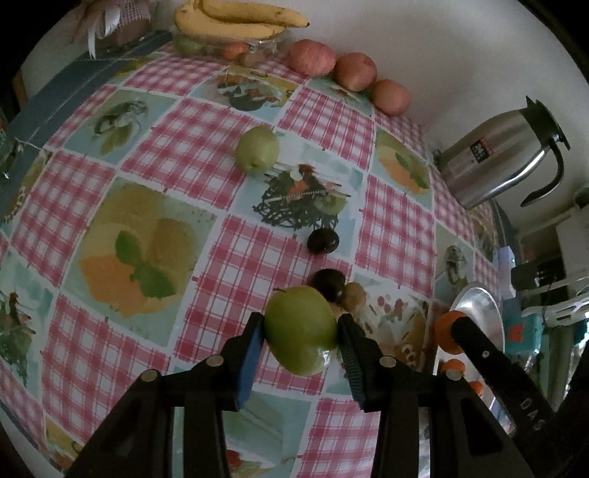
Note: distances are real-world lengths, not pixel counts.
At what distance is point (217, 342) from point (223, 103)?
0.842 ft

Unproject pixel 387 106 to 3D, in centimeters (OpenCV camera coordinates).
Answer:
(15.7, -26.8, 30.8)

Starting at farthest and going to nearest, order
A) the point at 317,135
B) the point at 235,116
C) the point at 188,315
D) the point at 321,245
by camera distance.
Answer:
the point at 317,135, the point at 235,116, the point at 321,245, the point at 188,315

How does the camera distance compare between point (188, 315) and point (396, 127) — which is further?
point (396, 127)

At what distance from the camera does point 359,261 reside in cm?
21.5

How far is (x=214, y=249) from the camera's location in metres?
0.17

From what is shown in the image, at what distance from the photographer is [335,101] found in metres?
0.28

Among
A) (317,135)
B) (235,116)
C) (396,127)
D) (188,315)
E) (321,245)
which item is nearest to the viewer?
(188,315)

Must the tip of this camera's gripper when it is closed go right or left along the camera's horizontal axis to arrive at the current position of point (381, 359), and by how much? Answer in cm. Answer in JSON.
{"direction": "right", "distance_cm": 3.1}

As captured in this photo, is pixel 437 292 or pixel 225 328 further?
pixel 437 292

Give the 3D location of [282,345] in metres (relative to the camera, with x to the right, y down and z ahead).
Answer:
(-0.008, 0.042, 0.104)

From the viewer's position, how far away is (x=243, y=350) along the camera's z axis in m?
0.08

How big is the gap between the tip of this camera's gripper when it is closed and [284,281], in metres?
0.06

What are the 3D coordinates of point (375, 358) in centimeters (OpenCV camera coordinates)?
(3.0, 3.8, 7.8)

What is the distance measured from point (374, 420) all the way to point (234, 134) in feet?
1.08

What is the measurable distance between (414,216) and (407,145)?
0.15 m

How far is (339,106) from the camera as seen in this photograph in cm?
28.0

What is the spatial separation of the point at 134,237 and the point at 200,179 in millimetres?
79

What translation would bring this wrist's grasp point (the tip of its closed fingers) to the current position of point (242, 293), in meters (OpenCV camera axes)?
(-0.043, -0.008, 0.040)

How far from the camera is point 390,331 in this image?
0.681ft

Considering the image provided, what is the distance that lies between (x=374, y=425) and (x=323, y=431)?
0.06 m

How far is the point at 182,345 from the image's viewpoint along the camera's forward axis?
0.466 feet

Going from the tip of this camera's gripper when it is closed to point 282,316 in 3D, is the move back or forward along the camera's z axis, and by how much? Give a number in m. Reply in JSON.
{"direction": "back", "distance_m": 0.025}

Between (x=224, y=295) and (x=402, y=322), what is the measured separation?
179 millimetres

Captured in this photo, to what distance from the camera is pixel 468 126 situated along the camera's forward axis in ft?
1.07

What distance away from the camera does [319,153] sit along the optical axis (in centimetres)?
23.7

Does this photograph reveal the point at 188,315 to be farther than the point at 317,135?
No
